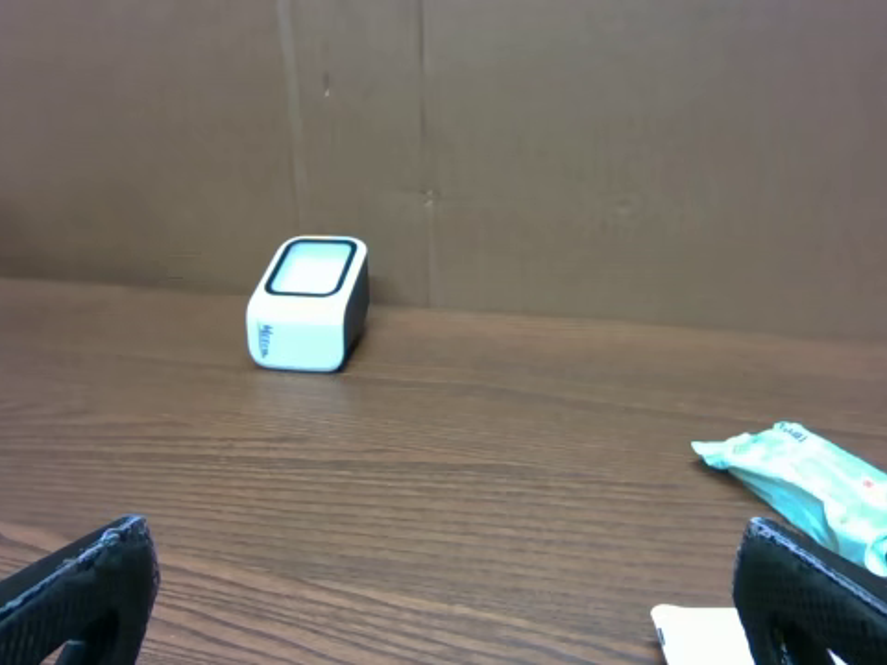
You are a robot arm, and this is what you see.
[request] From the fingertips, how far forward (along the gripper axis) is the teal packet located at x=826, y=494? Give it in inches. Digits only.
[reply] 7.9
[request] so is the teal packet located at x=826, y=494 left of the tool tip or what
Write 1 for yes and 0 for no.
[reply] 0
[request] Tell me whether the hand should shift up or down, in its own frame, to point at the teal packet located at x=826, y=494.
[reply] down
